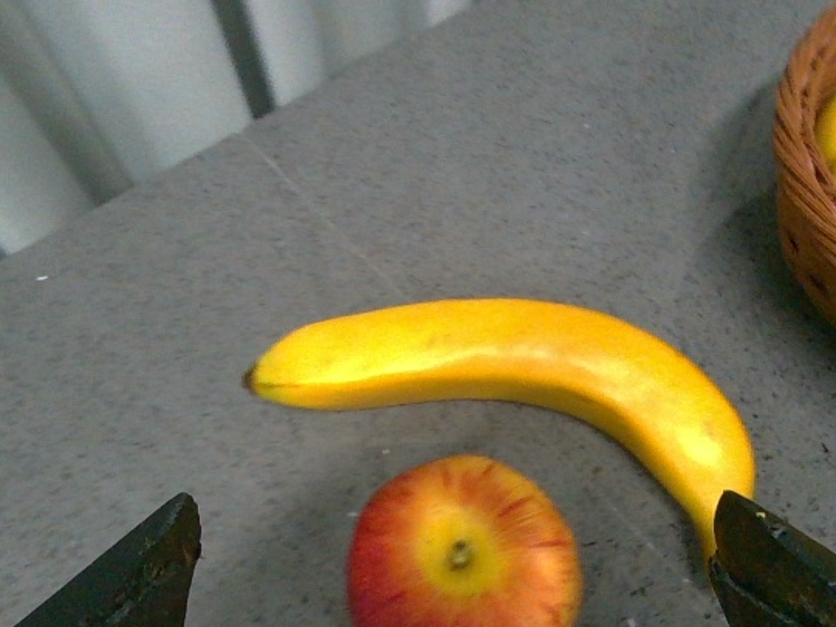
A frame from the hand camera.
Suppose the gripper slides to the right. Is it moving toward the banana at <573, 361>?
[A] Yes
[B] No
[A]
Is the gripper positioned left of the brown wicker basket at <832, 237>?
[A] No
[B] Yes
[B]
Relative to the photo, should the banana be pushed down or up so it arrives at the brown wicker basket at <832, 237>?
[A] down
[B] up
[B]
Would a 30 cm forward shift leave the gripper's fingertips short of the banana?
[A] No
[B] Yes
[A]
